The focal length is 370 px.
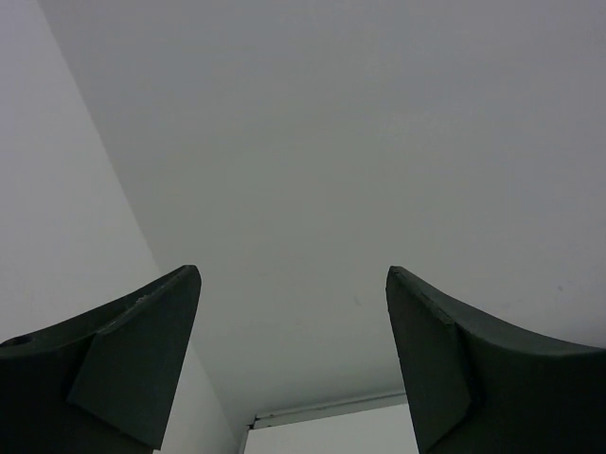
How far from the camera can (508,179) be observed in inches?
25.62

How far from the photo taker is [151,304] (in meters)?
0.105

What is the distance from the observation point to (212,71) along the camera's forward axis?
0.605 meters

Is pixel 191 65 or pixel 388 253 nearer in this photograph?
pixel 191 65

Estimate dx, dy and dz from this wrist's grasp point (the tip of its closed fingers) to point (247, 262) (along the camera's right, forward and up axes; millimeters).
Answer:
(-109, 587, -44)

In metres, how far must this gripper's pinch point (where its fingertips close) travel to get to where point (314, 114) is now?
0.522

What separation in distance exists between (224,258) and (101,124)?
1.078 ft

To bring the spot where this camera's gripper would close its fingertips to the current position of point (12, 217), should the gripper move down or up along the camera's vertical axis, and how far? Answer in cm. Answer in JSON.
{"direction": "up", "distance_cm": 3.5}

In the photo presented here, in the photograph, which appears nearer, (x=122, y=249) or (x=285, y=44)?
(x=285, y=44)

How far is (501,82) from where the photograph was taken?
1.941ft

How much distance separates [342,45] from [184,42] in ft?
0.833

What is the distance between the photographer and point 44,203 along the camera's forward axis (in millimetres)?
511

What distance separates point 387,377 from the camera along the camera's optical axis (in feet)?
2.671

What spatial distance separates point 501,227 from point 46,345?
29.15 inches

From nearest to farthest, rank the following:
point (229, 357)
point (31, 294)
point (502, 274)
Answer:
point (31, 294), point (502, 274), point (229, 357)

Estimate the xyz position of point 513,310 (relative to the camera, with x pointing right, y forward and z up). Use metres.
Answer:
(0.421, 0.742, -0.160)

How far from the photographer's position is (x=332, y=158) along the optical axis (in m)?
0.649

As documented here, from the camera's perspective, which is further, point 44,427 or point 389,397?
point 389,397

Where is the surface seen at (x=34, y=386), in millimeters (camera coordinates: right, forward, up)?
(-45, 61, -26)

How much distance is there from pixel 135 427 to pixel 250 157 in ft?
1.947

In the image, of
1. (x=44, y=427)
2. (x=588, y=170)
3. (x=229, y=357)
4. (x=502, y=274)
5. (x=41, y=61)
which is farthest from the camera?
(x=229, y=357)

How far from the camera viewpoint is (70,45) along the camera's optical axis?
1.980 ft

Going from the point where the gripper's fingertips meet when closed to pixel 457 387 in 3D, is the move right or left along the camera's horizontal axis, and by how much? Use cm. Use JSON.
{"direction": "right", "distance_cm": 3.9}

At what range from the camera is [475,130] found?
0.620 m

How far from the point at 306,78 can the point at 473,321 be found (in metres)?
0.586

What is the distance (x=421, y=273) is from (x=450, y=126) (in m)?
0.283

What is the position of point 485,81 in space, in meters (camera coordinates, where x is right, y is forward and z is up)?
(0.291, 0.593, 0.243)
